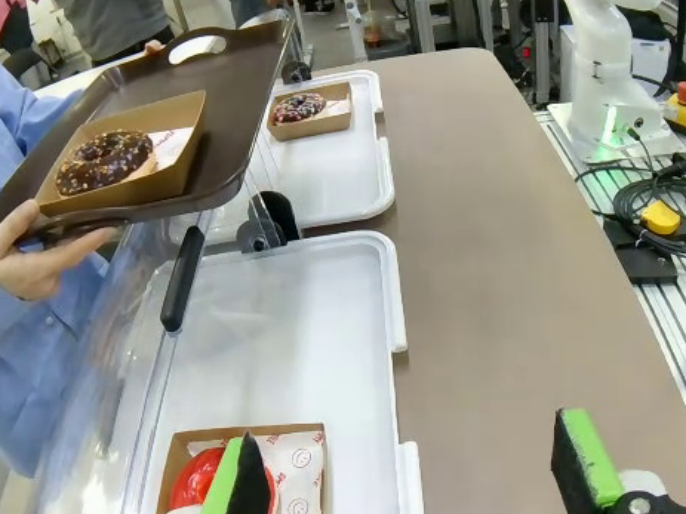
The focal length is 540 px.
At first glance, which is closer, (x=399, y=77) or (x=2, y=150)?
(x=2, y=150)

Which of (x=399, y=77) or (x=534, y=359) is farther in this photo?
(x=399, y=77)

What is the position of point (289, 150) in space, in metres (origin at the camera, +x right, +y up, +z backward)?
(-0.085, 0.170, -0.840)

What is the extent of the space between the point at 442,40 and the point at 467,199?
2525 mm

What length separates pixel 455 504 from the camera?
39.2cm

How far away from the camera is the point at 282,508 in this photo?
0.407 meters

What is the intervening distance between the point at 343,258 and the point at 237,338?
153 millimetres

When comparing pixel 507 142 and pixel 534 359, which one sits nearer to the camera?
pixel 534 359

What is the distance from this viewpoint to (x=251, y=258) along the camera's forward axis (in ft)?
2.075

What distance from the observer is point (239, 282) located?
626 millimetres

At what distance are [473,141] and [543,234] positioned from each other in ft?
0.760

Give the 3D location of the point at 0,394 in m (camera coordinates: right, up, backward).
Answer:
(-0.381, -0.149, -0.498)

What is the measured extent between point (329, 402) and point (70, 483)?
0.251 meters

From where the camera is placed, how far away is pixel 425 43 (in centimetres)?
222.5

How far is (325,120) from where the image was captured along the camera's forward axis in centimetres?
84.6

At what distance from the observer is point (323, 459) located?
1.408 ft

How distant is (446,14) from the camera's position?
3018 millimetres

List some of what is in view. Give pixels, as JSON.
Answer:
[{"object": "red donut", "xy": [203, 479]}]
